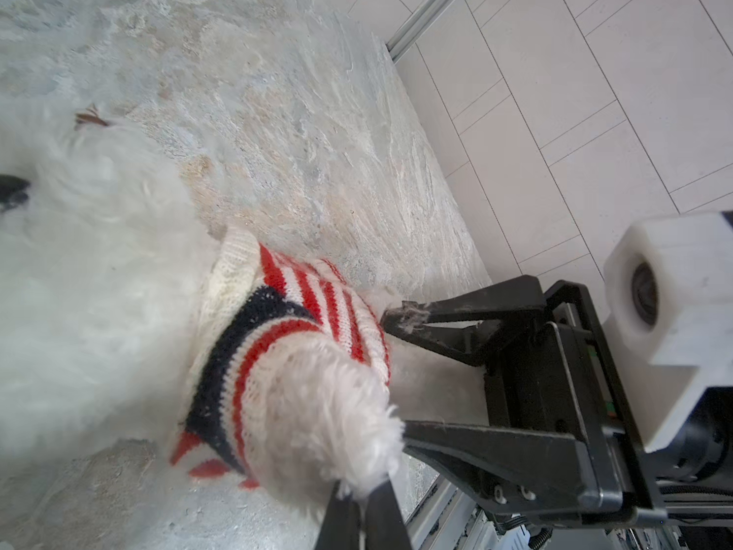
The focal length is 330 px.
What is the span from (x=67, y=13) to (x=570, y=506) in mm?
401

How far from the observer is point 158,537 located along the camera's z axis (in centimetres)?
15.9

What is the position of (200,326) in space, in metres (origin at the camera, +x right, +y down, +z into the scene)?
(-0.046, 0.014, 0.090)

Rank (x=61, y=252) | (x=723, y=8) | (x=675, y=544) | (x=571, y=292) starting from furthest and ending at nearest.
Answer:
(x=675, y=544) → (x=723, y=8) → (x=571, y=292) → (x=61, y=252)

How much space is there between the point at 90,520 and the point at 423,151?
0.680 m

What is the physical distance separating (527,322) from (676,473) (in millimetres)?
90

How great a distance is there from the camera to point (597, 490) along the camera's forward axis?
0.378 feet

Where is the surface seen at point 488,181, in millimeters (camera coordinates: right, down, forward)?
(267, -189, 735)

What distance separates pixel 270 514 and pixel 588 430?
0.609 ft

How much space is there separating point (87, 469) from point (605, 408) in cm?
23.5

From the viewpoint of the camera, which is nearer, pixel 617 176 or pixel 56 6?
pixel 56 6

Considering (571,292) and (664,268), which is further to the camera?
(571,292)

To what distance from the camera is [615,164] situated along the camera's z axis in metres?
0.608

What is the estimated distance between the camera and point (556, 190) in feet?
2.181

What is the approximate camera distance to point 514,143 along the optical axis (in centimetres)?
70.0

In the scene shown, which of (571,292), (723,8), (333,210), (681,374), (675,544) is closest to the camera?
(681,374)

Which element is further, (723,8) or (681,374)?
(723,8)

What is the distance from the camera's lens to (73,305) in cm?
7.5

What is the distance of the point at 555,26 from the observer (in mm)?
642

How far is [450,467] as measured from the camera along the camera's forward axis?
0.152m

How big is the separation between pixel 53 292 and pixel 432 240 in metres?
0.504

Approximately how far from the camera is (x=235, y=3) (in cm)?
39.6

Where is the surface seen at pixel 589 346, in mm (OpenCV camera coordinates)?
(102, 31, 151)
